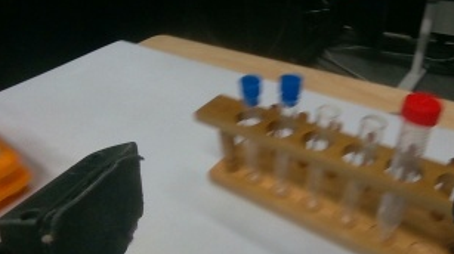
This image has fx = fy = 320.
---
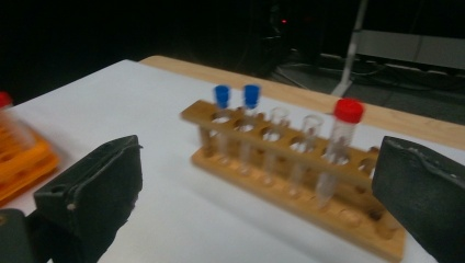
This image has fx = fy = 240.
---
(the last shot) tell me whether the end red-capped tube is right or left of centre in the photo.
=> right
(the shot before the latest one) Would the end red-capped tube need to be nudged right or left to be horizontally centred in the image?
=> left
